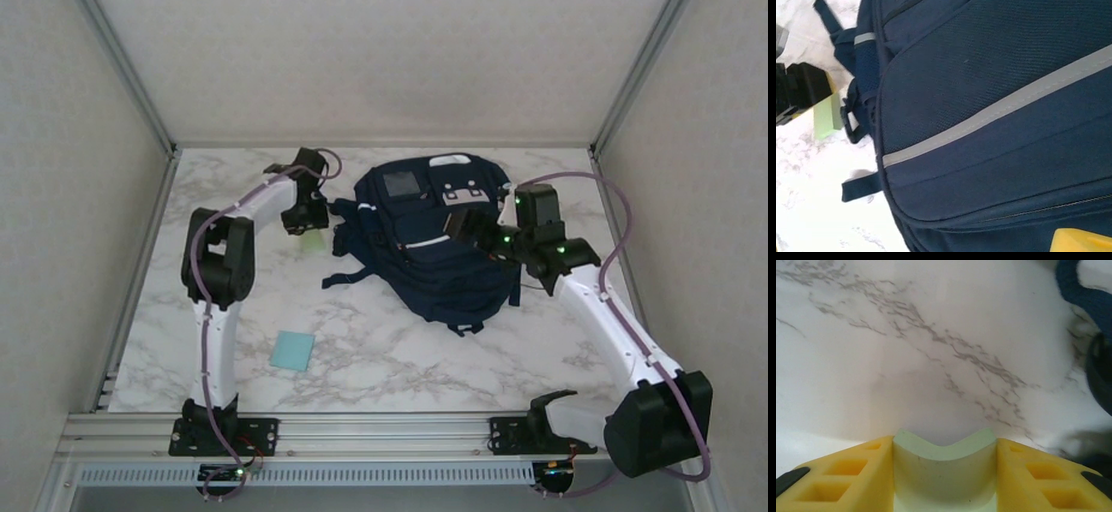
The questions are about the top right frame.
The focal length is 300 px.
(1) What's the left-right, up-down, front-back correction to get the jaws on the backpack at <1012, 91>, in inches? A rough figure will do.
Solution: The backpack at <1012, 91> is 2 in right, 0 in up and 4 in forward.
